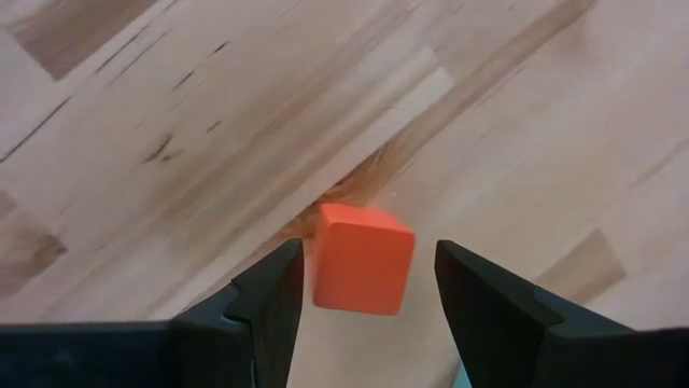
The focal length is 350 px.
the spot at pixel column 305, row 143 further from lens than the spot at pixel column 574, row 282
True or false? False.
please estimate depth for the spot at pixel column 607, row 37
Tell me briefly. It's roughly 145 mm from the lens.
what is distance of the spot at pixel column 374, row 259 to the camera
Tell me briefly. Looks like 110 mm.
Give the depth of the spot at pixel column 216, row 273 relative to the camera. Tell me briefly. It's 137 mm away.
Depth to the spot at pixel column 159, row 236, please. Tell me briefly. Estimated at 131 mm.
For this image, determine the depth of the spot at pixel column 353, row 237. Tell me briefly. The depth is 108 mm.
